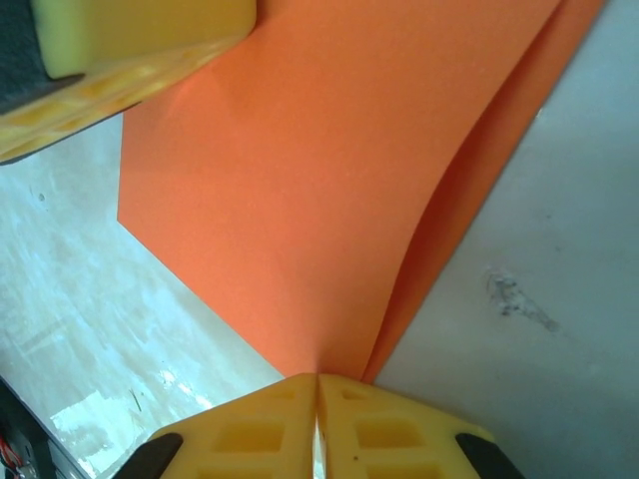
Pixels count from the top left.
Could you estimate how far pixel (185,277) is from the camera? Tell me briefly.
About 4.4 inches from the camera.
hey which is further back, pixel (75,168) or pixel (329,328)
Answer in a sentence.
Pixel (75,168) is more distant.
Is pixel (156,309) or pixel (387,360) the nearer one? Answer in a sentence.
That would be pixel (387,360).
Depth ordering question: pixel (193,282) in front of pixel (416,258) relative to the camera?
no
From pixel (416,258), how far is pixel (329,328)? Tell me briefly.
Straight line: 1.1 inches.
